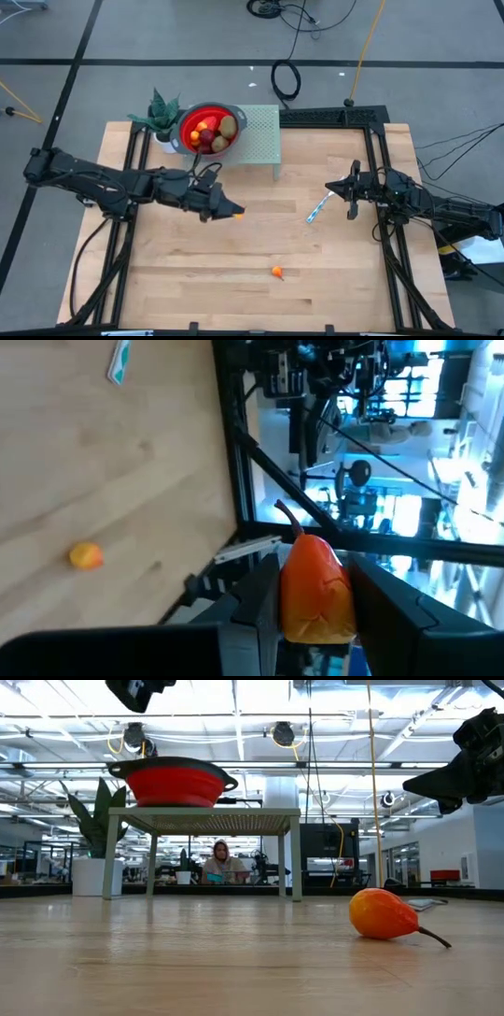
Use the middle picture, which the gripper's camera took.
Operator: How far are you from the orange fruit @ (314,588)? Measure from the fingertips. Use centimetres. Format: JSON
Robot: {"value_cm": 1.9}
